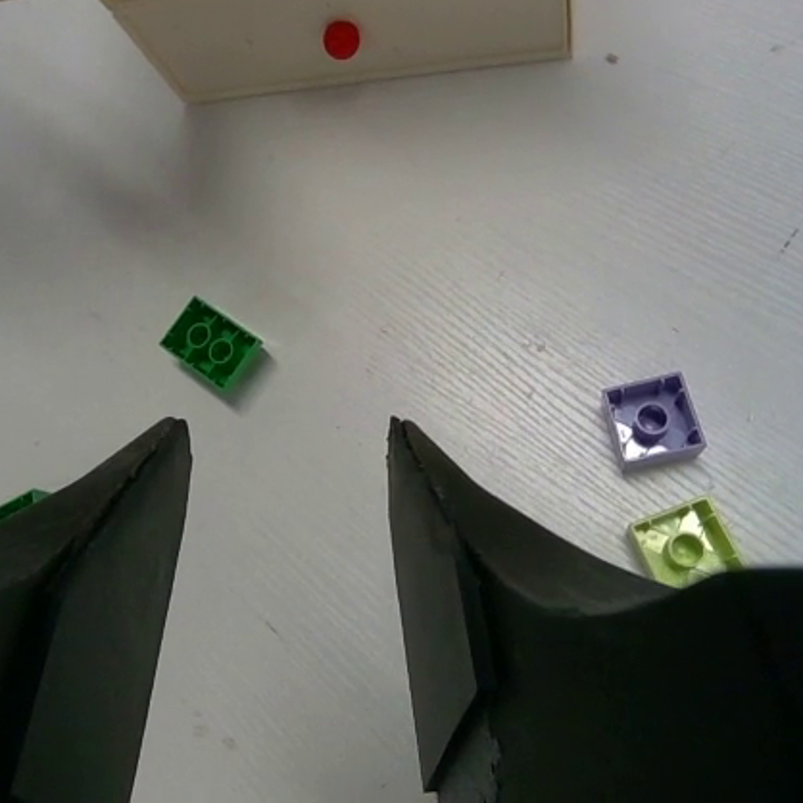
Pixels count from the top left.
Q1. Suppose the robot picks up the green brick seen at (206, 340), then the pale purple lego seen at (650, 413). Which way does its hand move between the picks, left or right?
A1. right

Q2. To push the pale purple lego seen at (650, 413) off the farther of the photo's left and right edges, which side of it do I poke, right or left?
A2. right

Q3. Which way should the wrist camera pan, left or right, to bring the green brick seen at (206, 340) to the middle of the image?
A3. left

